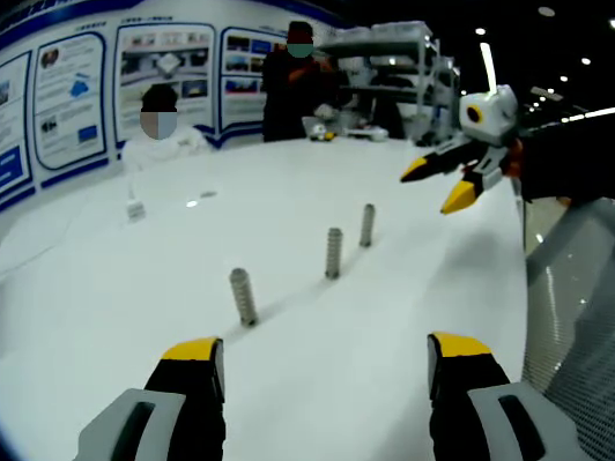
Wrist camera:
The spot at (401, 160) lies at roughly 90.7 centimeters from the camera.
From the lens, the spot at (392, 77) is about 200.9 centimeters away.
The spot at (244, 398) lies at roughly 14.1 centimeters from the camera.
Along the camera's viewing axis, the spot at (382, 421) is 12.3 centimeters out.
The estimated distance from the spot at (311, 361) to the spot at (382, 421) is 7.3 centimeters.
